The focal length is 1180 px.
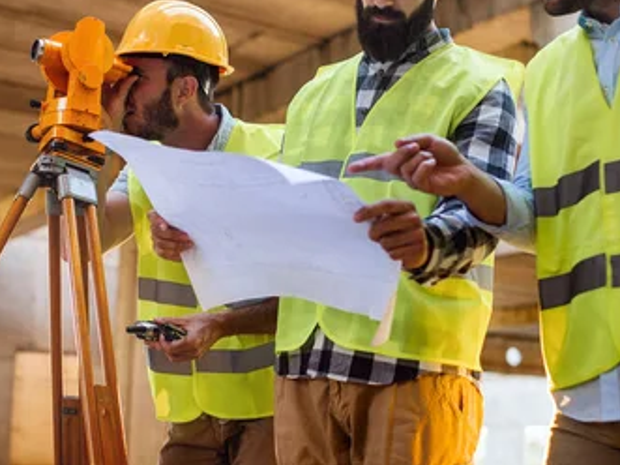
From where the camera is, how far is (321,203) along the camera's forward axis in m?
1.96

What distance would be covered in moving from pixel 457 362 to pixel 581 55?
2.16 ft

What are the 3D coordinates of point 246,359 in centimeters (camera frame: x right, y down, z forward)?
(-16, 32, 302)

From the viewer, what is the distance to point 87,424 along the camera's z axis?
7.58ft

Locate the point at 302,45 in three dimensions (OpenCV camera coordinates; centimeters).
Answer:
(-6, -157, 985)

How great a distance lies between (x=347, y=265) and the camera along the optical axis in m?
2.04

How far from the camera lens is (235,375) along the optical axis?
3.01 m

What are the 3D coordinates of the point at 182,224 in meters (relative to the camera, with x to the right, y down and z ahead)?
(-0.24, -0.02, 2.23)

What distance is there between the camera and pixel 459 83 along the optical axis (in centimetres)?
241

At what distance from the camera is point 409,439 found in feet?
7.29

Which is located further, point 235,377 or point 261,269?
point 235,377

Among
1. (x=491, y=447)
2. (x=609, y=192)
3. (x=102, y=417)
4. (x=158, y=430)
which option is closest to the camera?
(x=609, y=192)

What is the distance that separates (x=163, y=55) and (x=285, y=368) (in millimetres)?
1282

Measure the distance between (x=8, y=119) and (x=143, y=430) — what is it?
3.43m

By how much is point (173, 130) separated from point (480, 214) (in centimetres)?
139

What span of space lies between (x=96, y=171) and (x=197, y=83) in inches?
31.7

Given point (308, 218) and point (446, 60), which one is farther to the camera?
point (446, 60)

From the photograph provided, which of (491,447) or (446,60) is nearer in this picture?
(446,60)

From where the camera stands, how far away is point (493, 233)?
2130 millimetres

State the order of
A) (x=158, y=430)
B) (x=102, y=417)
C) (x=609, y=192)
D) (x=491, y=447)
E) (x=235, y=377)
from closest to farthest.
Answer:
(x=609, y=192), (x=102, y=417), (x=235, y=377), (x=158, y=430), (x=491, y=447)

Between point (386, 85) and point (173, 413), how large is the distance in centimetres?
112

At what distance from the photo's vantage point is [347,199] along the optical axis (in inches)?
77.1

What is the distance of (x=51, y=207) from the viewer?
2.65 metres
